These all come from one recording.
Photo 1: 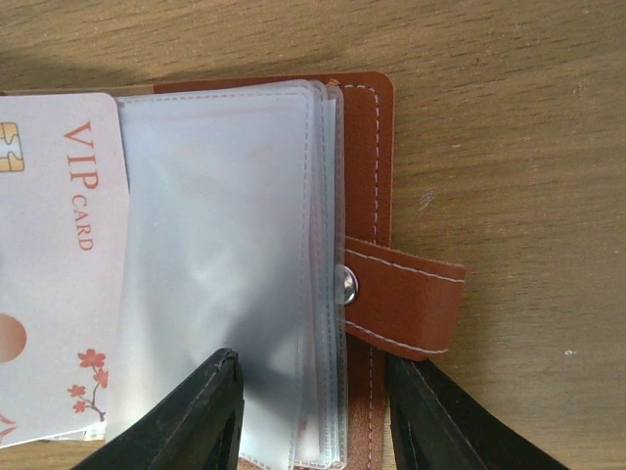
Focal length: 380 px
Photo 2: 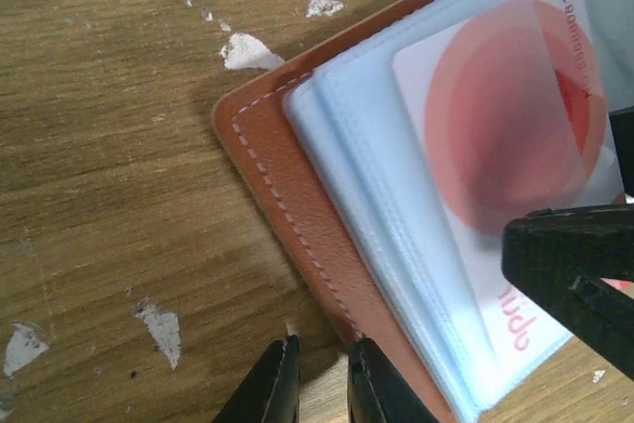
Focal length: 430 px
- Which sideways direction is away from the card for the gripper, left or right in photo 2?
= left
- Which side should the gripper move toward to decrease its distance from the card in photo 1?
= left
